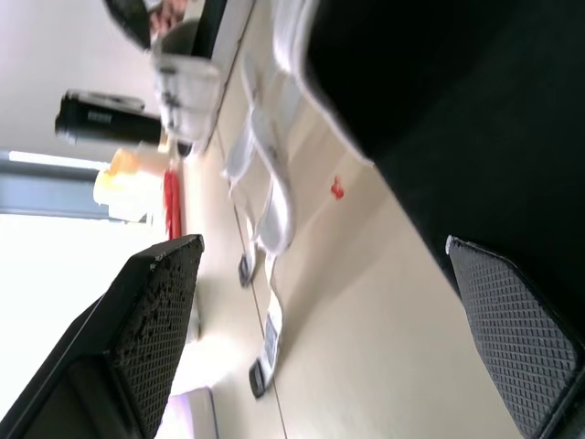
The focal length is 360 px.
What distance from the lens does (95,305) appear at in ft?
0.203

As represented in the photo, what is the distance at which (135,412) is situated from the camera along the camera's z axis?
62 millimetres

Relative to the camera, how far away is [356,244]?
180mm

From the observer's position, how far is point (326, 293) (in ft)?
0.669

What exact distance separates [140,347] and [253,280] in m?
0.243

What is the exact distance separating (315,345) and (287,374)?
4.4cm

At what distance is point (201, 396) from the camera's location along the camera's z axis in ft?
1.243

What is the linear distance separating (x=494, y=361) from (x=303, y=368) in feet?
0.525

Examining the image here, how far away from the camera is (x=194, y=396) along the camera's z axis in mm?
376

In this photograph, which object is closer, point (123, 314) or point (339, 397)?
point (123, 314)

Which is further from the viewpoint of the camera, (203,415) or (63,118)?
(63,118)

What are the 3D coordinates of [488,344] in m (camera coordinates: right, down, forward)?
(0.044, 0.028, 0.080)

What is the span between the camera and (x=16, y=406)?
0.050 m

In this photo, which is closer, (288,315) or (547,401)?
(547,401)

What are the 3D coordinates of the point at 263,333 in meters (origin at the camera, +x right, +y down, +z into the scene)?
(-0.022, 0.086, 0.277)

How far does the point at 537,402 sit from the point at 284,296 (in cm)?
19.0

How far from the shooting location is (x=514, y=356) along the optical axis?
7.0 cm

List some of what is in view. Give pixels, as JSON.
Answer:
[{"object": "black sole", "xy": [475, 120]}]
